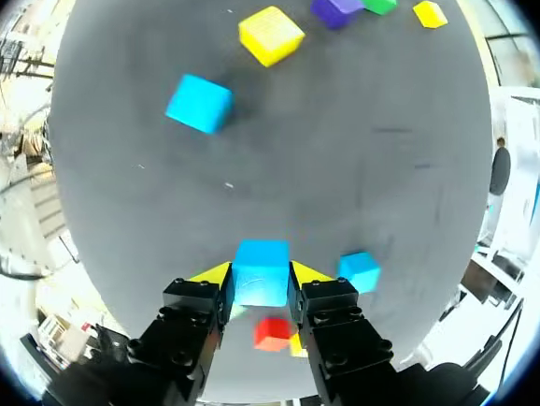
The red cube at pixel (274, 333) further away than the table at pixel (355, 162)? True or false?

true

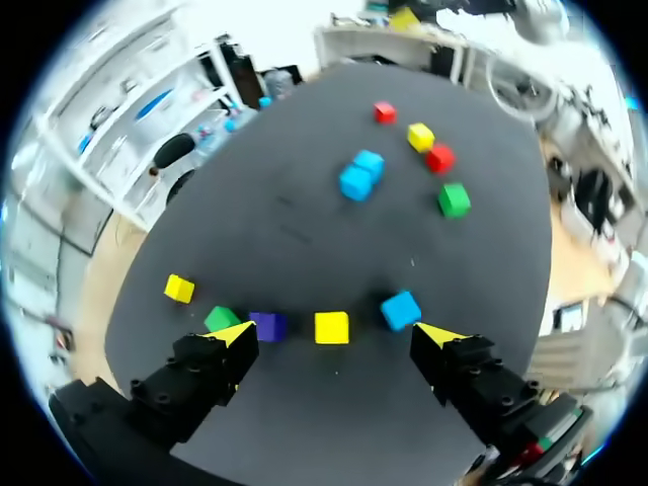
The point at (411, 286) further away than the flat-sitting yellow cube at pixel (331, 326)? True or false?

true

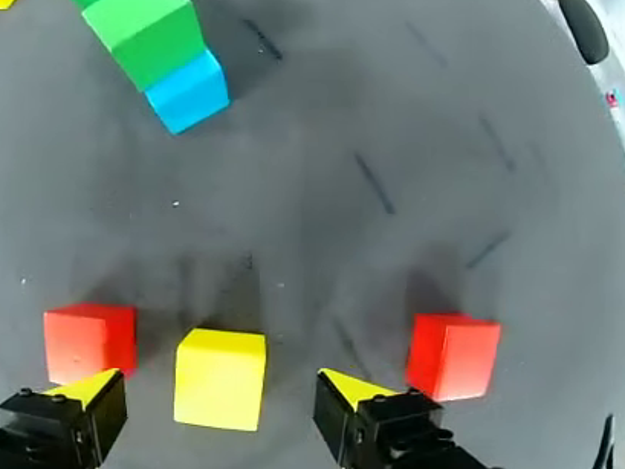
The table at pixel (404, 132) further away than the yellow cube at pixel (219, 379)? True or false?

true

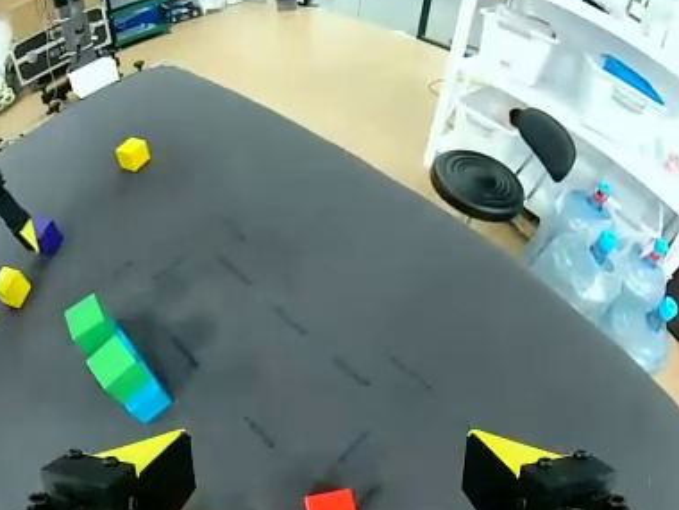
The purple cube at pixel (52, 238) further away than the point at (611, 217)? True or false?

false

